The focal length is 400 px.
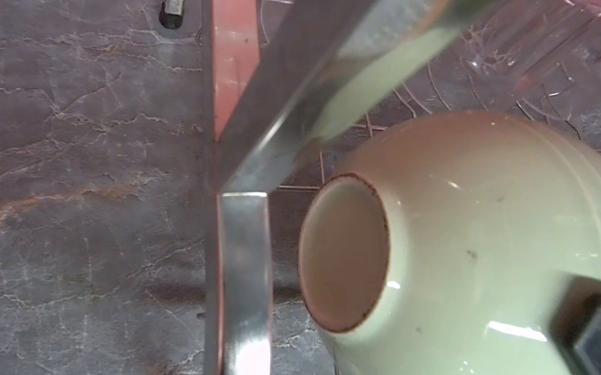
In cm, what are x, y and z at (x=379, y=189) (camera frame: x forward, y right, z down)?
(12.9, 2.3, 0.1)

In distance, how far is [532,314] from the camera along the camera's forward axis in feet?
0.379

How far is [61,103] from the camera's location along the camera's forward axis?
0.214 m

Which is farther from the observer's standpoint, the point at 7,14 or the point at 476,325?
the point at 7,14

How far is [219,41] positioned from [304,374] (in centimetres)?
19.4

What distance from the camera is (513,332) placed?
0.379ft

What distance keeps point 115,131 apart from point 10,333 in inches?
4.55

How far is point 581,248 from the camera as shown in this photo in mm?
117

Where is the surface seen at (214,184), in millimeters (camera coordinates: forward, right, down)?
(85, -19, -1)

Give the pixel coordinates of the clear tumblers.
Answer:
(586, 16)

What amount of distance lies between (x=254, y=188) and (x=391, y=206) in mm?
55

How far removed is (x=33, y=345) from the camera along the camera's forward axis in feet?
0.582

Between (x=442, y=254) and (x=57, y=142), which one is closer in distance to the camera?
(x=442, y=254)

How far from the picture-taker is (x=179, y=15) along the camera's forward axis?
0.253 meters

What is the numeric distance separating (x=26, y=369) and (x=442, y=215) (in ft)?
0.637

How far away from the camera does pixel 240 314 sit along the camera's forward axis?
80 millimetres

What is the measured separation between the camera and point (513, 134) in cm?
13.7

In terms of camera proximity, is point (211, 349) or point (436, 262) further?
point (436, 262)
